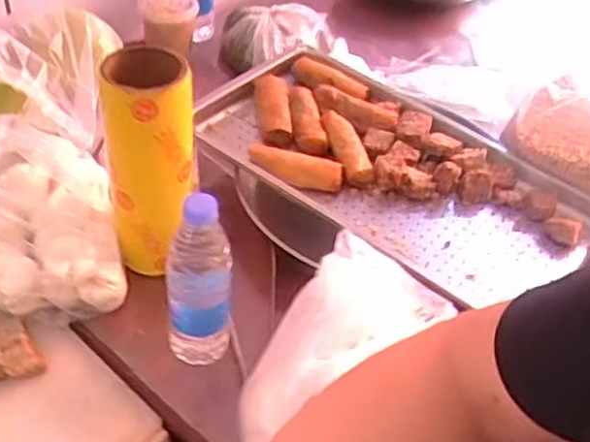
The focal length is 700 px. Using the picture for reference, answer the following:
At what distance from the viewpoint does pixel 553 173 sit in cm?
88.1

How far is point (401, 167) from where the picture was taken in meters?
0.90

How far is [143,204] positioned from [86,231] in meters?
0.07

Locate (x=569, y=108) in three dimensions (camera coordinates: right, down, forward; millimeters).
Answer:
(340, -140, 865)

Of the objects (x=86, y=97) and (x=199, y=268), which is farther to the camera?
(x=86, y=97)

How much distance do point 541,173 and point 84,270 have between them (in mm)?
573

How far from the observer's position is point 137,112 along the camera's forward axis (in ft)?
2.23

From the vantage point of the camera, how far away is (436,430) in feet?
1.20

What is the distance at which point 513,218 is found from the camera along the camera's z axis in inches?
34.18

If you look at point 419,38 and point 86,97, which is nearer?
point 86,97

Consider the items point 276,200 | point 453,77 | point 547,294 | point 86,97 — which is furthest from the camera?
point 453,77

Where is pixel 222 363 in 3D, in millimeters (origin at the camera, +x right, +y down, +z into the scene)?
(-80, 158, 771)

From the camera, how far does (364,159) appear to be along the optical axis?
916 millimetres

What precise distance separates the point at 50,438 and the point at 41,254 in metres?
0.20

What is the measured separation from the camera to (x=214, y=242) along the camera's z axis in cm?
68.7

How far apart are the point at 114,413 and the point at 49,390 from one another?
0.09 m

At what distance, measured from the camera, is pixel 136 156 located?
73.2cm

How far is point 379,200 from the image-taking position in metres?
0.89

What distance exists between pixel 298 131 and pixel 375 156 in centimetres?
10.9

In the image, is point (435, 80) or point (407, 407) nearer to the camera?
point (407, 407)

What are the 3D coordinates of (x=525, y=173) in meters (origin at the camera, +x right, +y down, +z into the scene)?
(0.296, -0.062, 0.896)

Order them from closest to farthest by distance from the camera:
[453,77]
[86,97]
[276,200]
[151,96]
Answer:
[151,96]
[276,200]
[86,97]
[453,77]

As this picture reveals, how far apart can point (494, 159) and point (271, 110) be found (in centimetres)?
31.6
